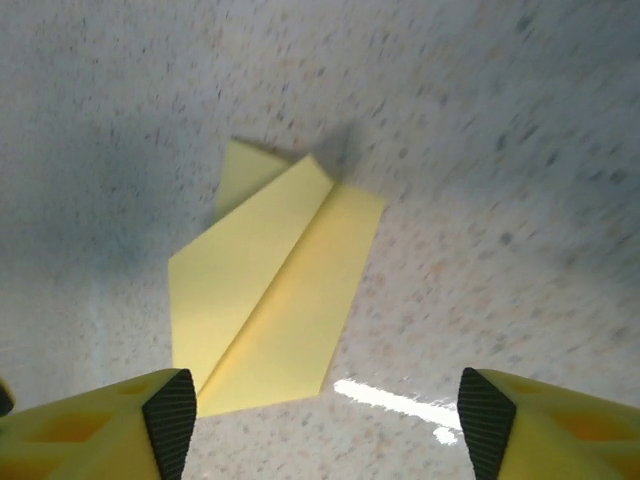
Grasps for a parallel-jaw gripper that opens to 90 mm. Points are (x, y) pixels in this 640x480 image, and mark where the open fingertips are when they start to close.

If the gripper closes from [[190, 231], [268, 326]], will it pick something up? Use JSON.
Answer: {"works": true}

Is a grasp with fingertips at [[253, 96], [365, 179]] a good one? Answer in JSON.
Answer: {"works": false, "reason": "slips"}

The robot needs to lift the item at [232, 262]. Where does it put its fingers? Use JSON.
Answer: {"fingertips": [[195, 224], [272, 323]]}

